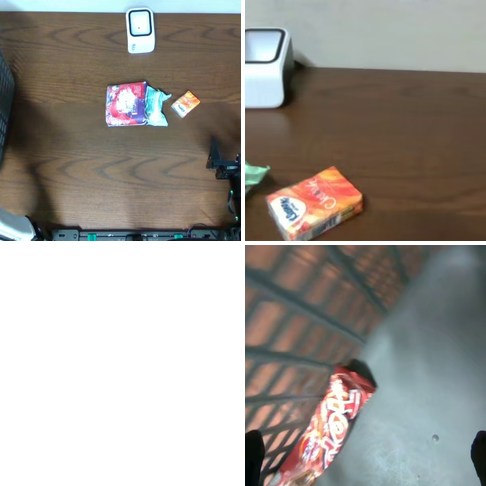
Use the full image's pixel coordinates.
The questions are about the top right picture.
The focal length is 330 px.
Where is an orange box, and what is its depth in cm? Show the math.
Location: (315, 204)
Edges: (277, 224), (351, 183)
Size in pixels = sqrt((351 - 277)^2 + (224 - 183)^2) = 85 px
Real size ≈ 7.3 cm
Depth = focal length * real size / size in pixels = 330 * 7.3 / 85 = 28.3 cm
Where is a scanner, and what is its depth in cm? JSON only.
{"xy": [256, 67], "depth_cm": 45.8}
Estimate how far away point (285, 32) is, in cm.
51.1
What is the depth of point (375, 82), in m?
0.565
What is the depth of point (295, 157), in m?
0.386
